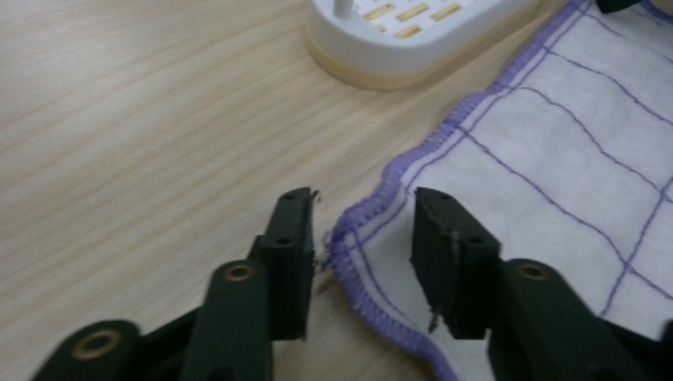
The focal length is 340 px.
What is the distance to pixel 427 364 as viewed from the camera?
105mm

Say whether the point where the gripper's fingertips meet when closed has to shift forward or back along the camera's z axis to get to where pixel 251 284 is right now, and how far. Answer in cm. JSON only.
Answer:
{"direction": "back", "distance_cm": 5.0}

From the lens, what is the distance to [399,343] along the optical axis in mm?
105

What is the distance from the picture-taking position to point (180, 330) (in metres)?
0.06

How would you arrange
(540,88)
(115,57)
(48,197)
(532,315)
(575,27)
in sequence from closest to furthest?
1. (532,315)
2. (48,197)
3. (115,57)
4. (540,88)
5. (575,27)

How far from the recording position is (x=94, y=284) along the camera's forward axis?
102mm

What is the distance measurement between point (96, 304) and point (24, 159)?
60 millimetres

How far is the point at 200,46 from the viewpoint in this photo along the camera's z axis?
15.2 cm

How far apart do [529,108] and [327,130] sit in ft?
0.32

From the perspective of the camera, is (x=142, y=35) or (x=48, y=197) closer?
(x=48, y=197)

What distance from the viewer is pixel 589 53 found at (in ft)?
0.60

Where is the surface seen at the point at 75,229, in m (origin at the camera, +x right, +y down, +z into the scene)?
(-0.083, 0.013, 0.109)

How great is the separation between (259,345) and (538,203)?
0.13 m

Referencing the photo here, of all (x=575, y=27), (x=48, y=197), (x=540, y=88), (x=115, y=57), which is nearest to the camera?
(x=48, y=197)

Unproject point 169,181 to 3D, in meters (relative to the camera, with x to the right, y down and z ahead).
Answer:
(-0.058, -0.003, 0.120)

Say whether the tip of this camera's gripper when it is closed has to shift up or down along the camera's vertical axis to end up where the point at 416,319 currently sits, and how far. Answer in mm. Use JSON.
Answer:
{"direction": "down", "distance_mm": 35}

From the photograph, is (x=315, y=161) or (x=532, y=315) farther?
(x=315, y=161)

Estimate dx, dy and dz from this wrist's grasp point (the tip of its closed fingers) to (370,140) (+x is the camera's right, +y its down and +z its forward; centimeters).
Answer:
(0.4, -2.7, 2.7)

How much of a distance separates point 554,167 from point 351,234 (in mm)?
94

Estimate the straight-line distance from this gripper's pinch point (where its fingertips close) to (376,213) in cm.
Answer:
1.2

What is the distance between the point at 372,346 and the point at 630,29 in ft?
0.76

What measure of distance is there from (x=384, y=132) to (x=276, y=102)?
0.05m

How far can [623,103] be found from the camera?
16.7 cm

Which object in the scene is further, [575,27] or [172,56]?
[575,27]

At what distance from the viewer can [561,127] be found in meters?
0.15

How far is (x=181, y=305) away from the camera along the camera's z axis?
10.2 cm

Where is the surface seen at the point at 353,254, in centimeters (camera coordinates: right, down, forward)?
(0.6, 2.2, 11.6)
